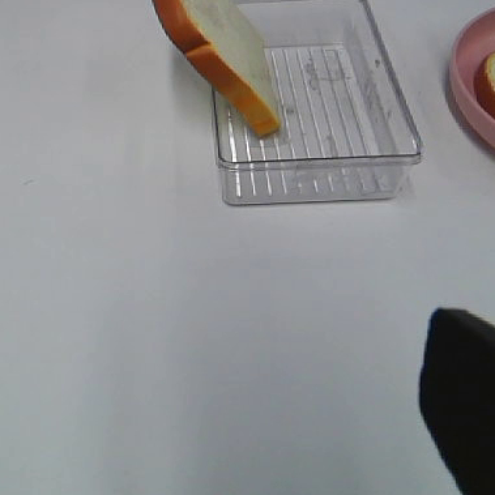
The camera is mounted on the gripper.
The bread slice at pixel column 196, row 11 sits 35 centimeters from the gripper's fingertips.
